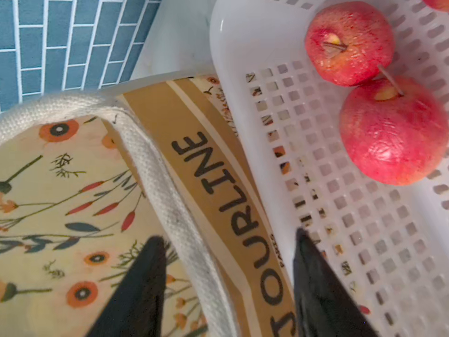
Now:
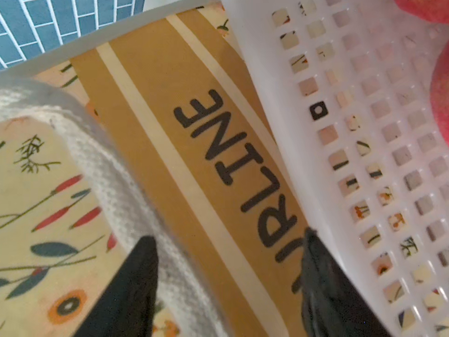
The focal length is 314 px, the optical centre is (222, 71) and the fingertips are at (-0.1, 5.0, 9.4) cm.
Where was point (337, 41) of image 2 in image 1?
[285, 95]
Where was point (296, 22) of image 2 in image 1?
[260, 81]
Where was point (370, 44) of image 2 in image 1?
[305, 99]
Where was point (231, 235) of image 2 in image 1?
[212, 224]
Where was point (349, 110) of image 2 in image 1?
[292, 137]
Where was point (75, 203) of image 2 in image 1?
[97, 200]
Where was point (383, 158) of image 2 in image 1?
[314, 169]
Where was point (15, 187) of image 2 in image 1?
[51, 186]
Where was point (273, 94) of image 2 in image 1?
[245, 123]
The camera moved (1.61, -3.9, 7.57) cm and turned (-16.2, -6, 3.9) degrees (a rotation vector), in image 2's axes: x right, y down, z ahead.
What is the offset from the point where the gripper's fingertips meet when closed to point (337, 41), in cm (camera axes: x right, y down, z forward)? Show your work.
Same point in image 1: (285, 95)
Lens distortion: small, but non-square pixels can throw off triangulation
Estimated depth ≈ 14.4 cm
Right of the camera = (x - centre x) * depth / focal length = (337 - 222) * 14.4 / 314 = 5.3 cm
Down from the camera = (y - centre y) * depth / focal length = (41 - 71) * 14.4 / 314 = -1.4 cm
From the fingertips = (right, down, depth) - fingertips = (5.3, -1.4, 14.4) - (-0.1, 5.0, 9.4) = (5.4, -6.4, 5.0) cm
Between the fingers? no
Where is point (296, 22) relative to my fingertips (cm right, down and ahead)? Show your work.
Same point in image 1: (260, 81)
Lens distortion: small, but non-square pixels can throw off triangulation
Estimated depth ≈ 14.3 cm
Right of the camera = (x - centre x) * depth / focal length = (296 - 222) * 14.3 / 314 = 3.4 cm
Down from the camera = (y - centre y) * depth / focal length = (22 - 71) * 14.3 / 314 = -2.2 cm
From the fingertips = (right, down, depth) - fingertips = (3.4, -2.2, 14.3) - (-0.1, 5.0, 9.4) = (3.5, -7.2, 4.9) cm
Between the fingers? no
